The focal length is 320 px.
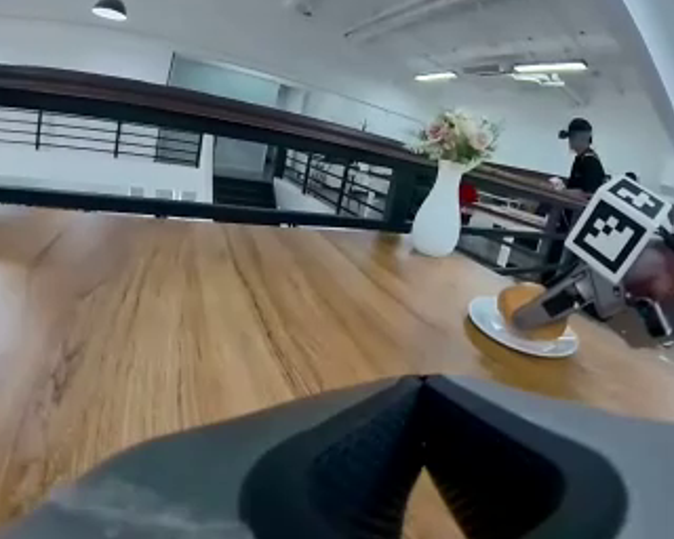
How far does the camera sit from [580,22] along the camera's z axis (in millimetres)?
2463

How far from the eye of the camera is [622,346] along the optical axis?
37.6 centimetres

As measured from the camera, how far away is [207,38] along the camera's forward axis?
4.730 metres

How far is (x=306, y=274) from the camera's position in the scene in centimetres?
48.9

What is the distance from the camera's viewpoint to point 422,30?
4318mm

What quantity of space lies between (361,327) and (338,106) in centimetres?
631.4

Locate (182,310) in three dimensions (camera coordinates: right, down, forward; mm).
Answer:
(-166, 46, 343)

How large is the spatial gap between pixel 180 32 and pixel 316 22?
257.6 centimetres

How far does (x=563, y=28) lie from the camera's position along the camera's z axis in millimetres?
2745

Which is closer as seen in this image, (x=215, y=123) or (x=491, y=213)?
(x=215, y=123)

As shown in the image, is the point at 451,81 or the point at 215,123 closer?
the point at 215,123

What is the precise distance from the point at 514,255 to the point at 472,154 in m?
1.921

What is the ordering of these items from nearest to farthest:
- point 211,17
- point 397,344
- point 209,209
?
point 397,344
point 209,209
point 211,17

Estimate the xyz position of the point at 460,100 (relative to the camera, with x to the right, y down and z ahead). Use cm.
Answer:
(216.7, -308.0, 492.9)

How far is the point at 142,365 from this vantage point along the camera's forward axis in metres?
0.255

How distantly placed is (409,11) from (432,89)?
1652 millimetres

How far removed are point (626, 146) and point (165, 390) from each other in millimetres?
5896

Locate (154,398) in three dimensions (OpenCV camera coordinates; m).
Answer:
(-0.135, 0.097, 0.228)

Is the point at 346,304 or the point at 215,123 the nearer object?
the point at 346,304

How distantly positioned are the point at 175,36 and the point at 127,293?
6364 millimetres

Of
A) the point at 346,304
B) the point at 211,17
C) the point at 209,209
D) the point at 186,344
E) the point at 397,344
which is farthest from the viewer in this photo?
the point at 211,17

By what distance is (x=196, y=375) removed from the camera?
26.1 cm

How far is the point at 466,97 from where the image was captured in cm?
492.3
